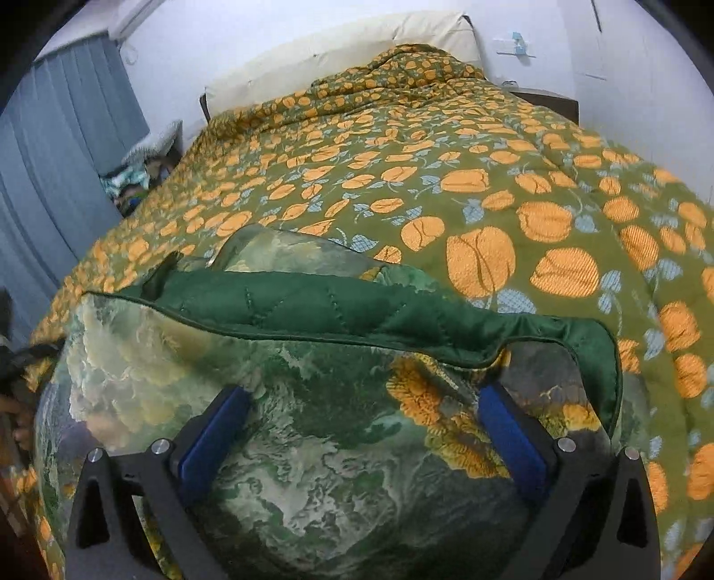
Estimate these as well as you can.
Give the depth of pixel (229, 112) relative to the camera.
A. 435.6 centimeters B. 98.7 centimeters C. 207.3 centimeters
B
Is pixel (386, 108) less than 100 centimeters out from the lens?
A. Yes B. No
A
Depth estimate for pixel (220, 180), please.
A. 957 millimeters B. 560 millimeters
B
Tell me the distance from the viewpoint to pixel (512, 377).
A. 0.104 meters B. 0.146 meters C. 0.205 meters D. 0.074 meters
A
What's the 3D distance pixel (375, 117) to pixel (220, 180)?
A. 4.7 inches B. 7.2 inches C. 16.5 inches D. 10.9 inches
C
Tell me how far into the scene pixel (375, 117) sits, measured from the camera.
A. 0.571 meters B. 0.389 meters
A
